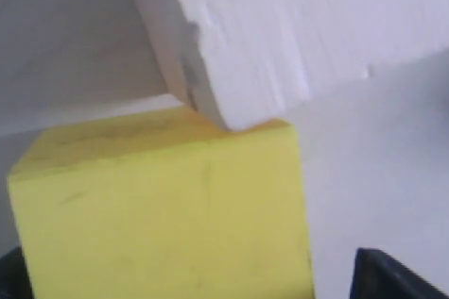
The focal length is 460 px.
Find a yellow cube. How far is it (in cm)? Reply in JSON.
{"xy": [171, 253], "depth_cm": 9.5}
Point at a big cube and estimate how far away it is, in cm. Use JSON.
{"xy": [327, 16], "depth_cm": 7.1}
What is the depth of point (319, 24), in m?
0.07
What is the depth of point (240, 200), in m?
0.10
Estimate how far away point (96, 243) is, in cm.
9.2
